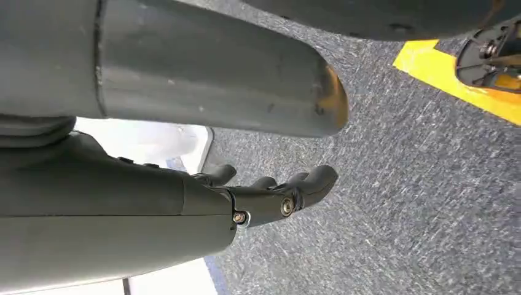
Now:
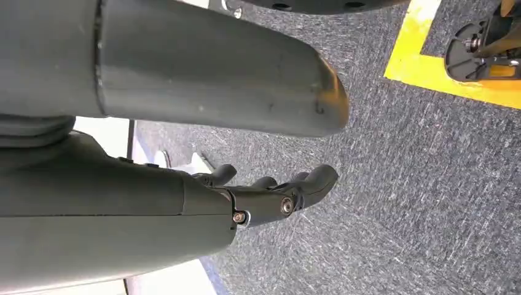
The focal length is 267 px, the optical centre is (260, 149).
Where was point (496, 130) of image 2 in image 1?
[487, 139]
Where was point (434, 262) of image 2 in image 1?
[400, 249]
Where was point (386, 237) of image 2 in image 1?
[362, 220]
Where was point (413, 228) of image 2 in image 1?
[388, 217]
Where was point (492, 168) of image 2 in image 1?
[474, 174]
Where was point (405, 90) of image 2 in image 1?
[411, 83]
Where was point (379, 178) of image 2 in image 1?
[367, 165]
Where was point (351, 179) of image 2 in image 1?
[341, 161]
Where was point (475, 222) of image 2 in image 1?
[445, 220]
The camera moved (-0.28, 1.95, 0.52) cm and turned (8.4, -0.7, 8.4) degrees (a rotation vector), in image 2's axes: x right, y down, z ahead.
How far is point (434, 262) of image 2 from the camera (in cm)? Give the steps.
Same point in image 1: (400, 249)
Lens distortion: small
Without the rotation = (400, 249) rotated by (-8.4, 0.7, -8.4) degrees = (430, 273)
Disparity in y = 273 - 262 = 11 px
Pixels from centre = 273 - 149 = 124 px
Depth = (focal length * move down - pixels from centre * move ahead) / disparity = (267 * 1.95 - 124 * 0.52) / 11 = (520.65 - 64.48) / 11 = 456.17 / 11 = 41.5 cm
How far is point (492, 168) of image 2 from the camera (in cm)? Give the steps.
Same point in image 1: (474, 174)
Lens distortion: small
Without the rotation = (474, 174) rotated by (-8.4, 0.7, -8.4) degrees = (487, 182)
Disparity in y = 182 - 168 = 14 px
Pixels from centre = 182 - 149 = 33 px
Depth = (focal length * move down - pixels from centre * move ahead) / disparity = (267 * 1.95 - 33 * 0.52) / 14 = (520.65 - 17.16) / 14 = 503.49 / 14 = 36.0 cm
